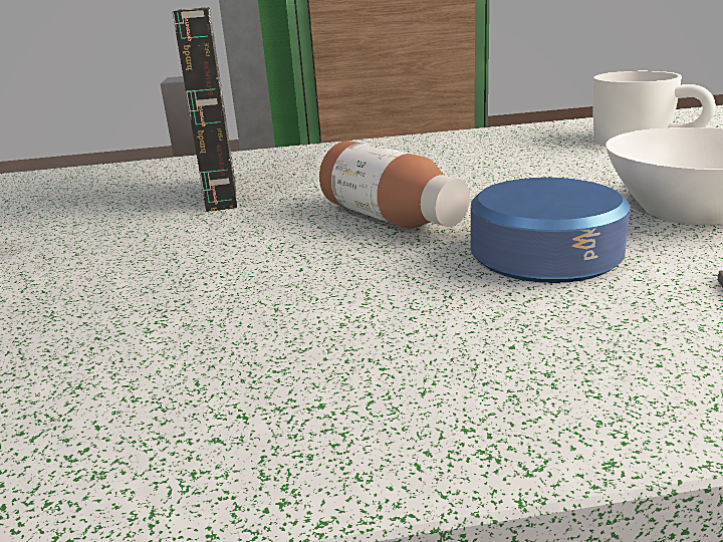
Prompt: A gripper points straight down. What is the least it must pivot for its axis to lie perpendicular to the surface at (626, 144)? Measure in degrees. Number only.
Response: 67

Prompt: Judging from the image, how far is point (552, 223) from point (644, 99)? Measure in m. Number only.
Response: 0.30

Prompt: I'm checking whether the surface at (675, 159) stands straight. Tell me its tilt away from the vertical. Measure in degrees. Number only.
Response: 34

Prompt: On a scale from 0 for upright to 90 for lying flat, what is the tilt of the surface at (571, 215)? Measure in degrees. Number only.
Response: 88

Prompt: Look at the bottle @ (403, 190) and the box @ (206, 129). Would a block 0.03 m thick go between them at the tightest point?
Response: yep

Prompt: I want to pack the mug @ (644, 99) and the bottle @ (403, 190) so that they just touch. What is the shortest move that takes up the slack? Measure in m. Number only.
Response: 0.23

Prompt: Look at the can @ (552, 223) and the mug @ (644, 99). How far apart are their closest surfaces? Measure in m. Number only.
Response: 0.22

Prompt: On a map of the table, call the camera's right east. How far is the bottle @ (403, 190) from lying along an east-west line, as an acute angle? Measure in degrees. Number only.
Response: 52

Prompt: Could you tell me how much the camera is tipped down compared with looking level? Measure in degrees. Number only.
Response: 24

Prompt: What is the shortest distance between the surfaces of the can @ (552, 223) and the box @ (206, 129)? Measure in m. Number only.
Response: 0.19

